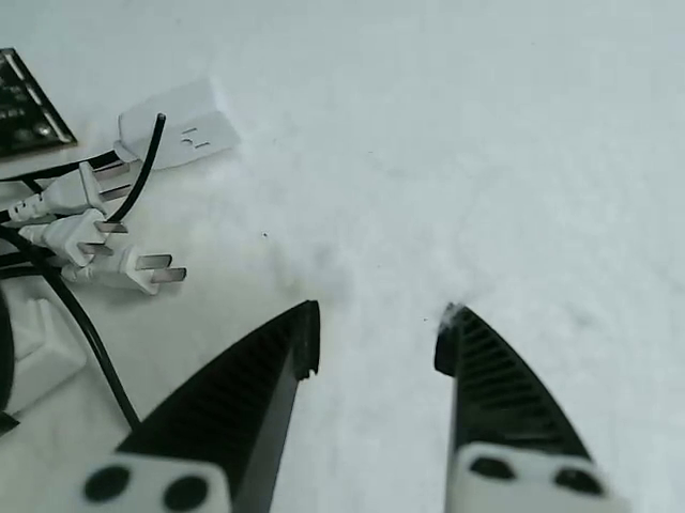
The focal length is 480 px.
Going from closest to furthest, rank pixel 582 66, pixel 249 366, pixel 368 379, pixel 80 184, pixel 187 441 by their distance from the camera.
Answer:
1. pixel 187 441
2. pixel 249 366
3. pixel 368 379
4. pixel 80 184
5. pixel 582 66

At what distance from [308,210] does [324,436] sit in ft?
0.322

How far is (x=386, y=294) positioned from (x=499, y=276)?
0.049 m

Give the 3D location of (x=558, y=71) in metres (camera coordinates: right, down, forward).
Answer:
(0.112, -0.091, 0.247)

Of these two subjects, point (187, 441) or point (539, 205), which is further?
point (539, 205)

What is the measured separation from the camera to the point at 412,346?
0.201 meters

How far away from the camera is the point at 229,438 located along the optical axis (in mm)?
86

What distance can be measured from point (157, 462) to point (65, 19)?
28.3cm

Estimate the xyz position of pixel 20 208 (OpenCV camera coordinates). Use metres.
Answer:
(-0.140, -0.019, 0.216)

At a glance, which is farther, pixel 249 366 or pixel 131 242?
pixel 131 242

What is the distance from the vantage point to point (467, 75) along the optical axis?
0.814 ft

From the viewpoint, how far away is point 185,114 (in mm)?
211

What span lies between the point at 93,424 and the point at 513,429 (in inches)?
6.78

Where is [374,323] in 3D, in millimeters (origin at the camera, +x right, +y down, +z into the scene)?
(16, 31, 205)

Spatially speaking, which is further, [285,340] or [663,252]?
[663,252]

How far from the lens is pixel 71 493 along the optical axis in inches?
2.74

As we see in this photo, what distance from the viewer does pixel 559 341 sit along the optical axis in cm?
20.0

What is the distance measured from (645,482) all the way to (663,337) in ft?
0.187

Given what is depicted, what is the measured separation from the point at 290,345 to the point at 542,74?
20.5 centimetres

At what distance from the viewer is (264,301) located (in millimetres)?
210

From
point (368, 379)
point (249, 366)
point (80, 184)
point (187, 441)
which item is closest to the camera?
point (187, 441)

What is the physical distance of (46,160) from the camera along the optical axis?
0.239 m

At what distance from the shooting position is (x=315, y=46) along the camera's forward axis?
0.847 ft
